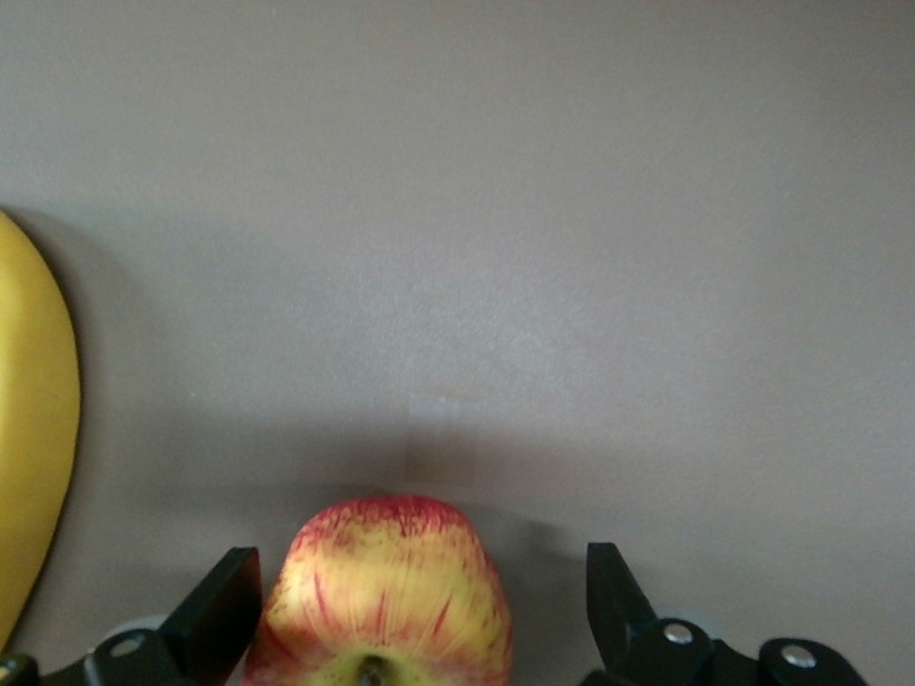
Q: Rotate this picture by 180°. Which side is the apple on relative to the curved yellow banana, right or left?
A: Left
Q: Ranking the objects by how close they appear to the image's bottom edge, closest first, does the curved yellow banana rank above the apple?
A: No
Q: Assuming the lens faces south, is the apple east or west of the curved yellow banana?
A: West
